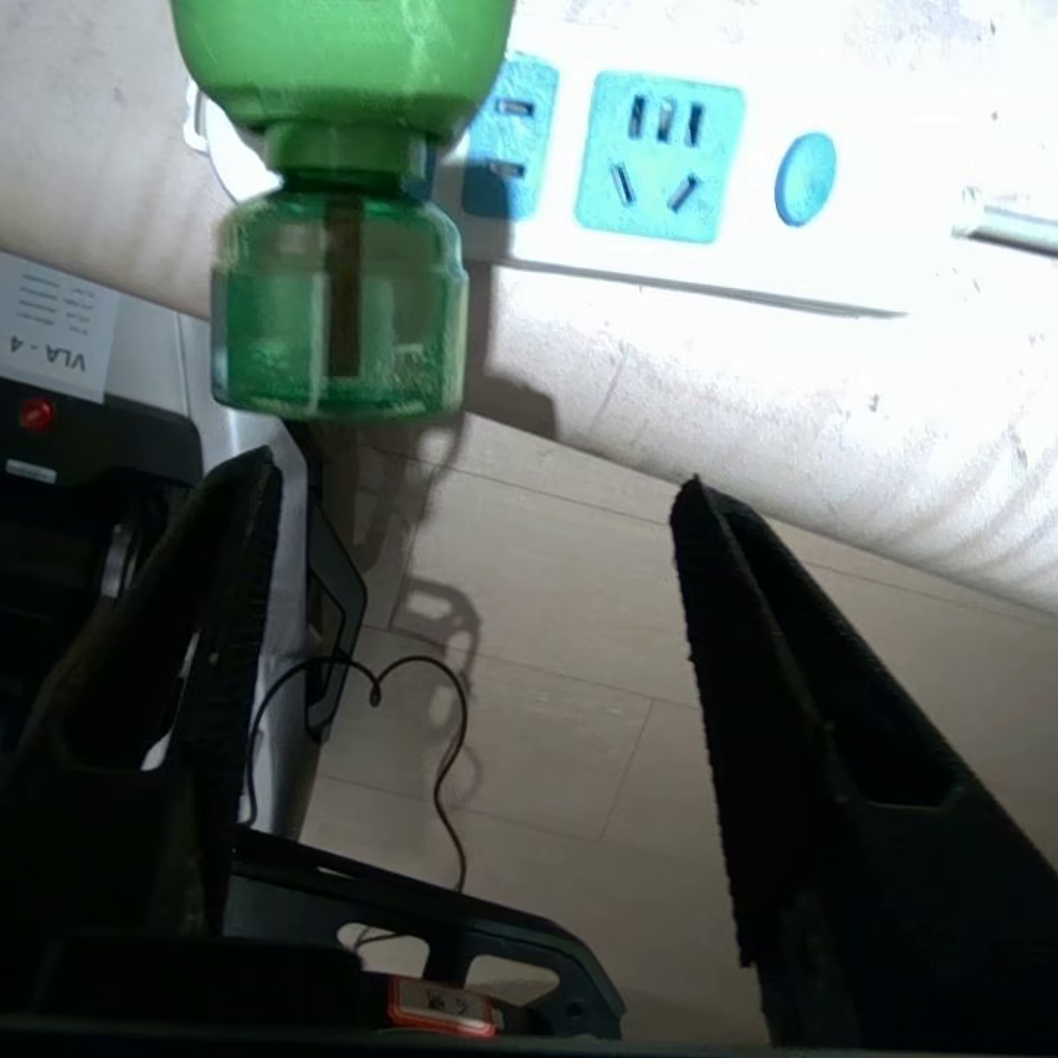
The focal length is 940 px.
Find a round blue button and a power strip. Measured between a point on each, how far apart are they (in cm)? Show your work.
Round blue button: pixel (803, 185), depth ≈ 20.2 cm
Power strip: pixel (666, 163), depth ≈ 20.3 cm
Difference in the image plane ≈ 3.0 cm
Depth difference = 20.3 − 20.2 = 0.1 cm
Total distance = √(difference in the image plane² + depth difference²) = √(3.0² + 0.1²) = 3.0 cm
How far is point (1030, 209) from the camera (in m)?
0.23
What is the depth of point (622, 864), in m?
1.14
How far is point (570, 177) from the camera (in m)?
0.20
